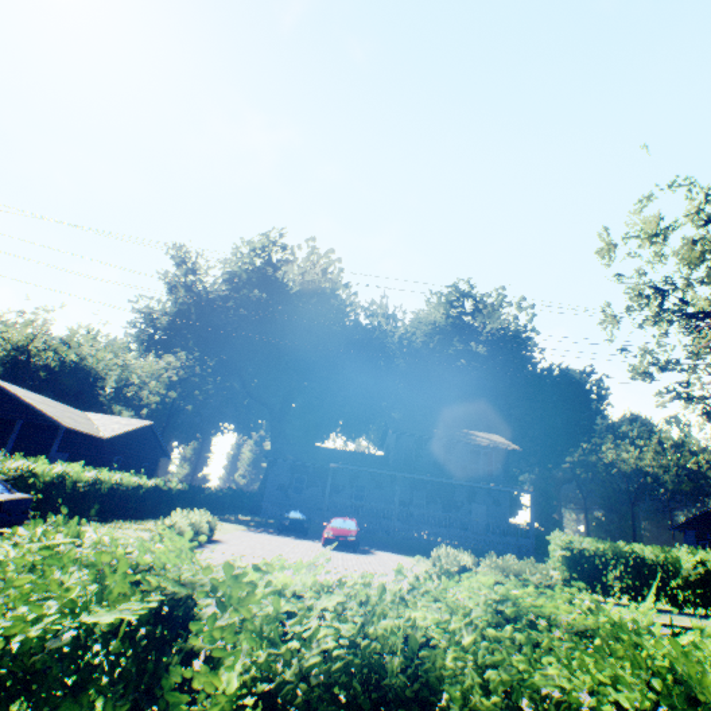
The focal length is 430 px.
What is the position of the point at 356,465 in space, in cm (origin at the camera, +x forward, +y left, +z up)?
(3184, -16, -798)

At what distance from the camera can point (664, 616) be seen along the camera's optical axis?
48.2 ft

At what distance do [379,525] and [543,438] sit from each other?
134ft

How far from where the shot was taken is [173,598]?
2242 millimetres

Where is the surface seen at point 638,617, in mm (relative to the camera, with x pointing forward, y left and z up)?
(2470, -1654, -1521)

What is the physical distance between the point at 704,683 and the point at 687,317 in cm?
2864

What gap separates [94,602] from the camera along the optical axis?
2007 millimetres

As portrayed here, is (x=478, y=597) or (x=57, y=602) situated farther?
(x=478, y=597)

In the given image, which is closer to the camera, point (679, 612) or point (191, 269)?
point (679, 612)

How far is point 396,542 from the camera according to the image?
38.5m

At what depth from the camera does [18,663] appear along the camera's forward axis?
5.83ft

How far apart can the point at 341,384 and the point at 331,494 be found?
1789 centimetres

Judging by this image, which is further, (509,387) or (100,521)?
(509,387)

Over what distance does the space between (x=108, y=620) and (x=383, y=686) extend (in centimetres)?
103

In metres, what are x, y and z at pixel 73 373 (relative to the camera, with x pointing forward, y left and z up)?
(59.90, 37.27, -2.34)

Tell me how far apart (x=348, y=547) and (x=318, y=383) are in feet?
109

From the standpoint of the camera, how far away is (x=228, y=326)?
175 ft

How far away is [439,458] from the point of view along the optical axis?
3723cm

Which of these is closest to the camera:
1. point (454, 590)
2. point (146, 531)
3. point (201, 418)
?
point (454, 590)

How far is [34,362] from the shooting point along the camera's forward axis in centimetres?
5757

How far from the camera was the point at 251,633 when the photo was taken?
1.73 meters

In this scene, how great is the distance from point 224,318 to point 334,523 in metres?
34.9

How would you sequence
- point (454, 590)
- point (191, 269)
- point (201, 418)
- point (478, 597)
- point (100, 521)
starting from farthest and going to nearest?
point (201, 418), point (191, 269), point (100, 521), point (454, 590), point (478, 597)
